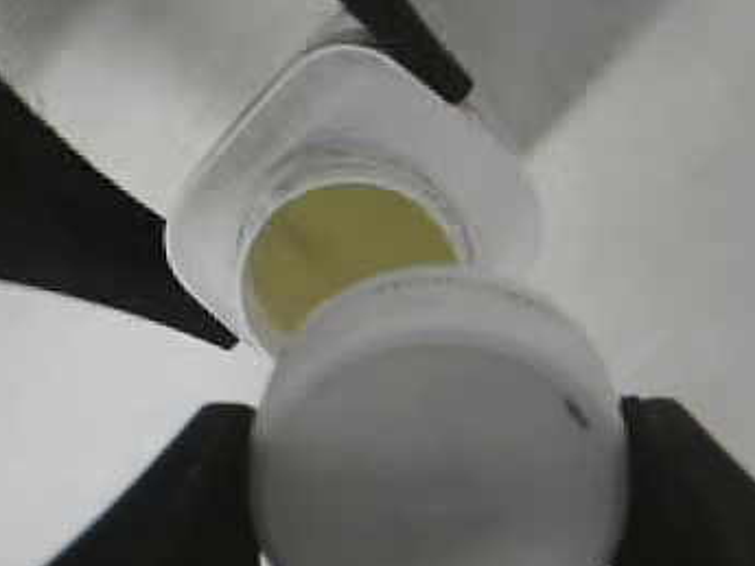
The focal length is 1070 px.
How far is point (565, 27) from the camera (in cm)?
27.1
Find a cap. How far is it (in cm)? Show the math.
Location: (440, 488)
Opposite edges: (254, 458), (624, 458)
Size in the image = 624 − 254 = 370 px
Physical size ≈ 3.6 cm
Depth = focal length × physical size ÷ size in the image = 1070 × 3.6 ÷ 370 = 10.4 cm
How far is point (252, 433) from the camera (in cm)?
10.8
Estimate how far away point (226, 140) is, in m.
0.181
